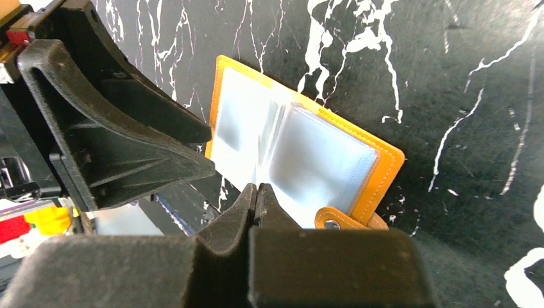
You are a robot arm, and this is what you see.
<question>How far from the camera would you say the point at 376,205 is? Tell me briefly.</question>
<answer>0.156 m.</answer>
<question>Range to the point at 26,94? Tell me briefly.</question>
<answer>It's 0.130 m away.</answer>
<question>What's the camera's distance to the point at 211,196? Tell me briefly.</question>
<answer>Estimated at 0.294 m.</answer>
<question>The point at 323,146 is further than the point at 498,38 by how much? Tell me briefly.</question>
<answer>0.061 m behind.</answer>
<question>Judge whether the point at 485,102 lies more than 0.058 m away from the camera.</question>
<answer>Yes</answer>
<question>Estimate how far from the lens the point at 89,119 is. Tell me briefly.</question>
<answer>Around 0.141 m.</answer>
